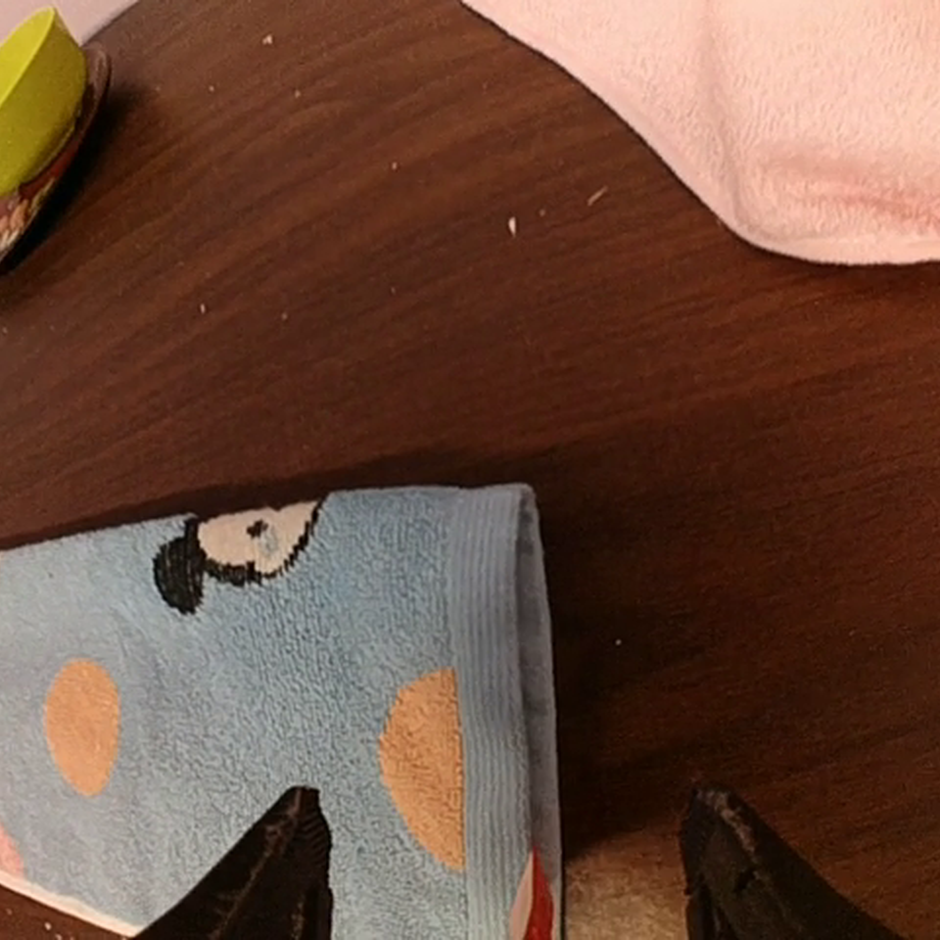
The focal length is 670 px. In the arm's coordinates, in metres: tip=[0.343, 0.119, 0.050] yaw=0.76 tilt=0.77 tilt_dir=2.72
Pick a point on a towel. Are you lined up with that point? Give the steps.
Towel: at (91, 705)
Going straight down, the gripper lands at: (567, 780)
Offset right in the picture ≈ -0.149 m
Offset up in the picture ≈ 0.005 m
Picture right, in the arm's axes = (cos(yaw), sin(yaw)) = (cos(0.76), sin(0.76)) = (0.725, 0.689)
Picture up, in the arm's axes = (-sin(yaw), cos(yaw)) = (-0.689, 0.725)
Move = offset right · picture right + offset up · picture up = -0.149 · (0.725, 0.689) + 0.005 · (-0.689, 0.725) = (-0.111, -0.099) m
New position = tip + move = (0.343, 0.119) + (-0.111, -0.099) = (0.232, 0.020) m
Length of the move = √((-0.111)² + (-0.099)²) = 0.149 m
Lined up (within 0.02 m)? 0.149 ≥ 0.02, so no
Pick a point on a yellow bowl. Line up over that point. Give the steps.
Yellow bowl: at (12, 118)
Going straight down, the gripper lands at: (567, 780)
Offset right in the picture ≈ -0.227 m
Offset up in the picture ≈ 0.245 m
Picture right, in the arm's axes = (cos(yaw), sin(yaw)) = (cos(0.76), sin(0.76)) = (0.725, 0.689)
Picture up, in the arm's axes = (-sin(yaw), cos(yaw)) = (-0.689, 0.725)
Move = offset right · picture right + offset up · picture up = -0.227 · (0.725, 0.689) + 0.245 · (-0.689, 0.725) = (-0.333, 0.021) m
New position = tip + move = (0.343, 0.119) + (-0.333, 0.021) = (0.010, 0.140) m
Length of the move = √((-0.333)² + 0.021²) = 0.334 m
Lined up before the move (within 0.02 m)? 0.334 ≥ 0.02, so no
